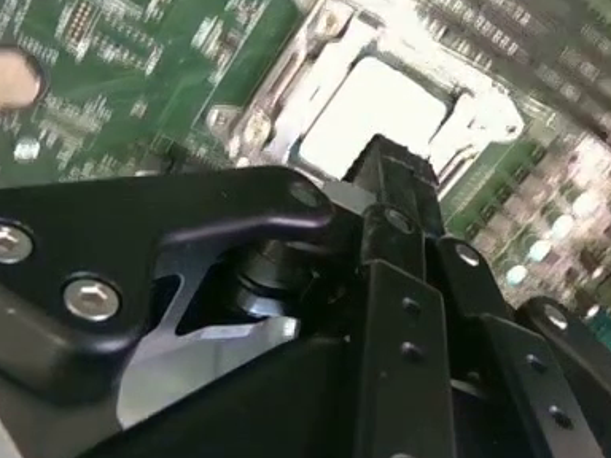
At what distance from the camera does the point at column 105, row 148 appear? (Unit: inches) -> 9.3
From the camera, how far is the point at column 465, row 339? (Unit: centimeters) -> 10.6
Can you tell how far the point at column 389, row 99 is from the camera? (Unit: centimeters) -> 22.2
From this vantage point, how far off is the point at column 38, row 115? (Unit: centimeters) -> 22.7
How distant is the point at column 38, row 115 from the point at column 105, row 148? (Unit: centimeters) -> 2.5
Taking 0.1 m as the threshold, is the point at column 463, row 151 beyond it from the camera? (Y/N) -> Y.
